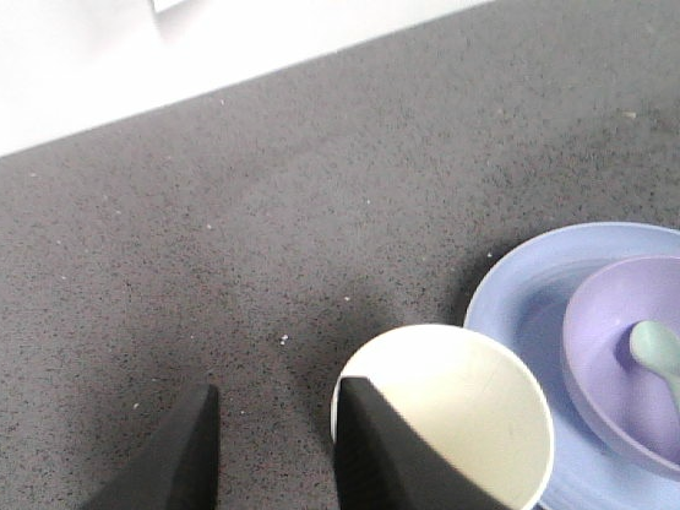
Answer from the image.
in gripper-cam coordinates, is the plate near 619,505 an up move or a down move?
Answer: down
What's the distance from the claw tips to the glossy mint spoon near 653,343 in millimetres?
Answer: 353
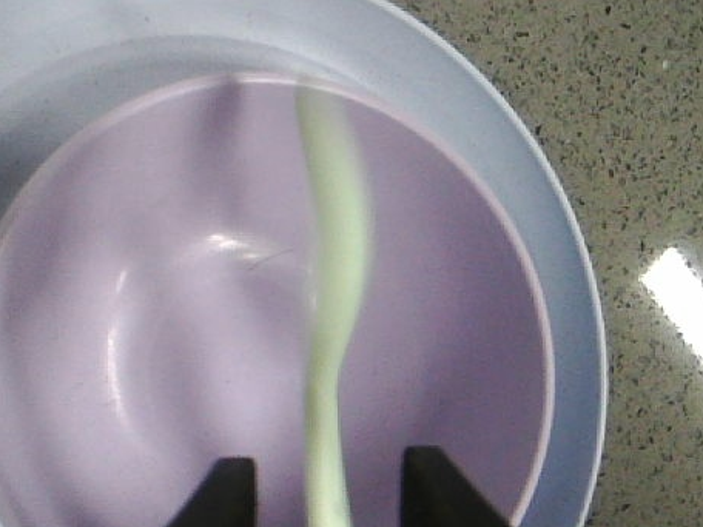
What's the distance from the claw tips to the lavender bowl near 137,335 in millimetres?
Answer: 105
